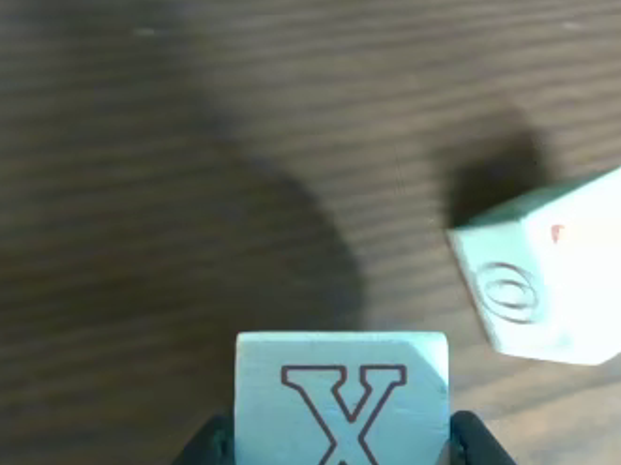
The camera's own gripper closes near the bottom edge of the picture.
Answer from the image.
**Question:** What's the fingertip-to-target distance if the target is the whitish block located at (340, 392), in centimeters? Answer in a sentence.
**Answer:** The separation between the fingertips and the whitish block located at (340, 392) measures 1.6 centimeters.

